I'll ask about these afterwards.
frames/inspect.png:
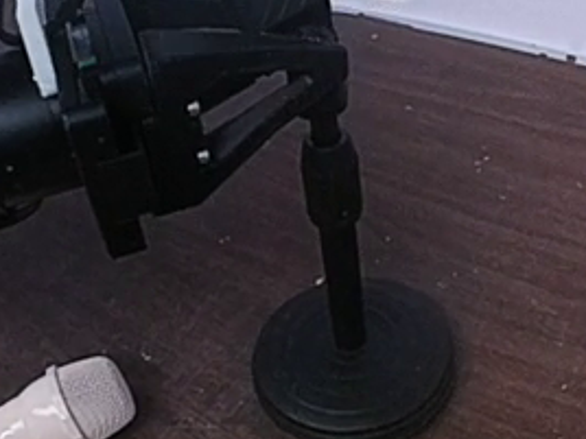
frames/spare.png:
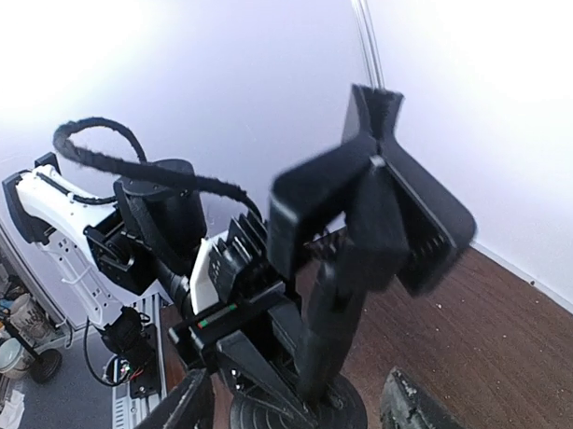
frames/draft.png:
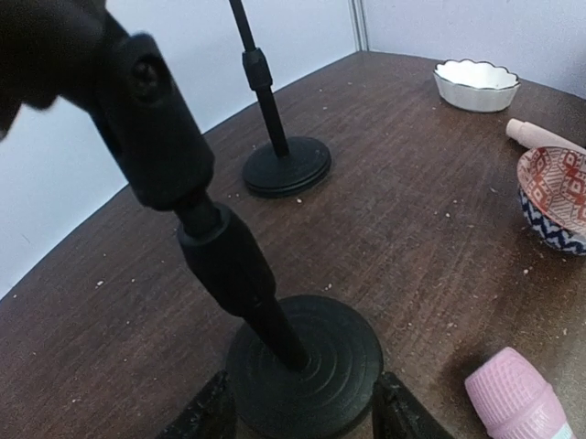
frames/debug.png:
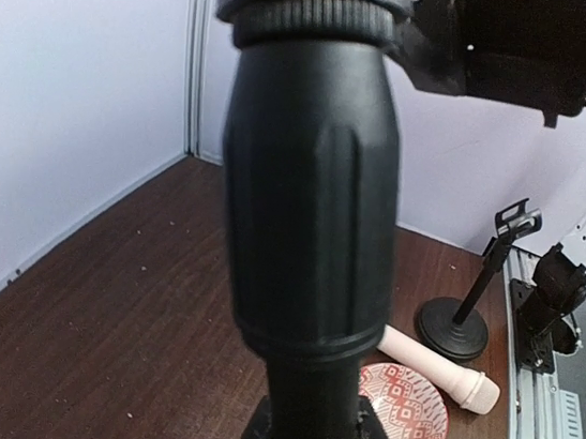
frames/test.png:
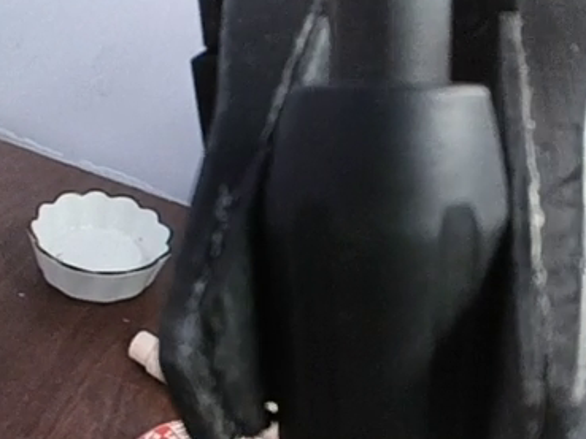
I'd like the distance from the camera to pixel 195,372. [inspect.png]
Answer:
Approximately 41.6 cm.
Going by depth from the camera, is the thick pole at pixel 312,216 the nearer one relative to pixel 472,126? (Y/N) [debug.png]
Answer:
Y
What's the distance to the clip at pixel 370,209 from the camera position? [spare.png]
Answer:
I'd say 8.0 cm.
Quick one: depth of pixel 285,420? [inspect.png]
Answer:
About 37.0 cm from the camera.
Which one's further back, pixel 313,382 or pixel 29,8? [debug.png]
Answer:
Pixel 29,8, by depth.
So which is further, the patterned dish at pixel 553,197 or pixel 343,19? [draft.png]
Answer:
It's pixel 343,19.
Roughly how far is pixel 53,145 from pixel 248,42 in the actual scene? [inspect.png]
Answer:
That's roughly 7.3 cm.
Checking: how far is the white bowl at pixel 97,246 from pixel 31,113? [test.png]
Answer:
About 32.2 cm, straight-line.
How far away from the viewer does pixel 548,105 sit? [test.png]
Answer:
The depth is 5.5 cm.
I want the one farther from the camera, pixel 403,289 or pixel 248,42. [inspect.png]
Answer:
pixel 403,289
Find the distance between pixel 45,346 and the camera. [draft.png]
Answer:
Somewhere near 25.4 cm.
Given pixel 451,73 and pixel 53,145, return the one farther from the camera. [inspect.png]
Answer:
Pixel 451,73 is farther.
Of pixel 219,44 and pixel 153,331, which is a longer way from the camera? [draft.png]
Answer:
Pixel 219,44 is the more distant one.
